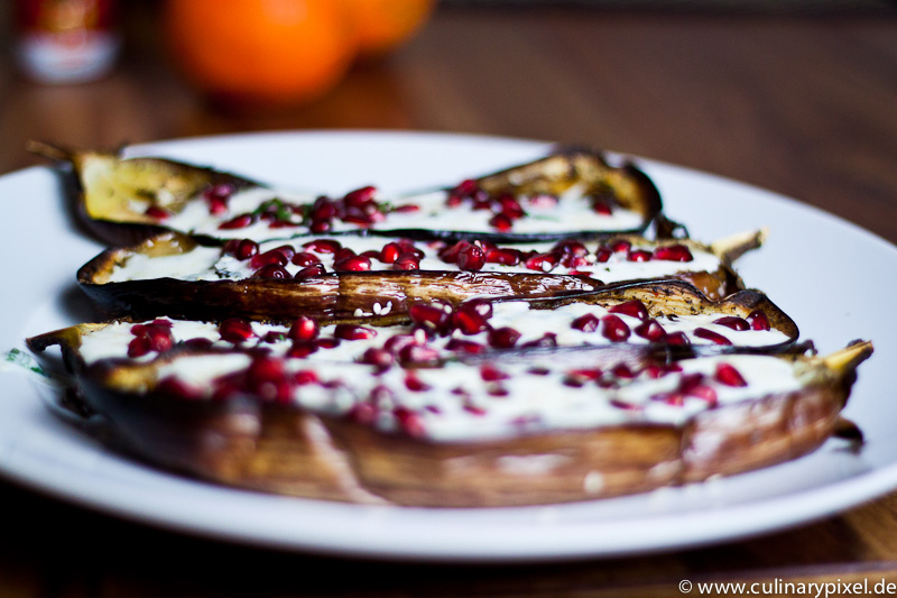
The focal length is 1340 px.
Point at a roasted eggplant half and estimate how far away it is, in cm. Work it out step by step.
Position in the image: (468, 423)
Opposite edges: (98, 410), (838, 416)
Size in the image = √((838 - 98)² + (416 - 410)²) = 740 px
Real size ≈ 18.5 cm
Depth = focal length × real size / size in the image = 1340 × 18.5 / 740 = 33.5 cm
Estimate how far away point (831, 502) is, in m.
0.318
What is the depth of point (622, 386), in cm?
35.2
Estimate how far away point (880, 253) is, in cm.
46.5
